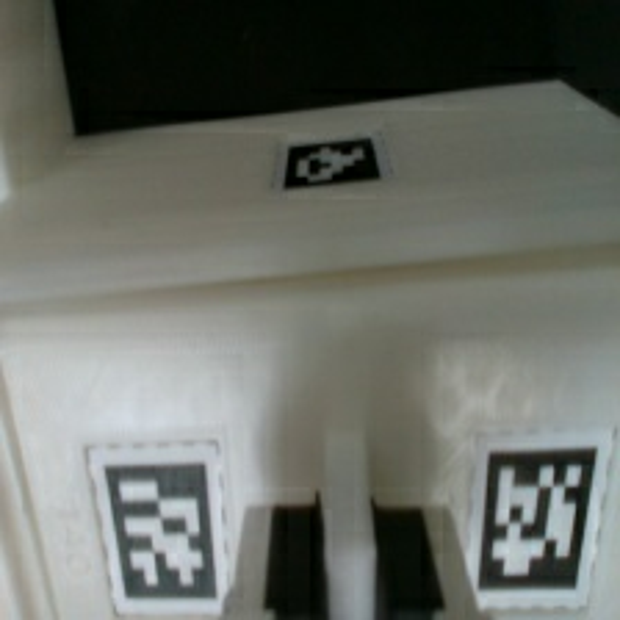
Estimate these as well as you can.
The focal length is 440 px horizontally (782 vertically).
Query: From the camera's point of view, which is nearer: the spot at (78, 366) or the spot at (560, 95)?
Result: the spot at (78, 366)
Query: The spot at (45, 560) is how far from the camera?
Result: 8.7 cm
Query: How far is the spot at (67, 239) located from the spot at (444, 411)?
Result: 6.7 cm
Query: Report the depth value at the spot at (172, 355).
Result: 7.8 cm
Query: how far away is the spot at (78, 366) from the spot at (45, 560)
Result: 2.7 cm
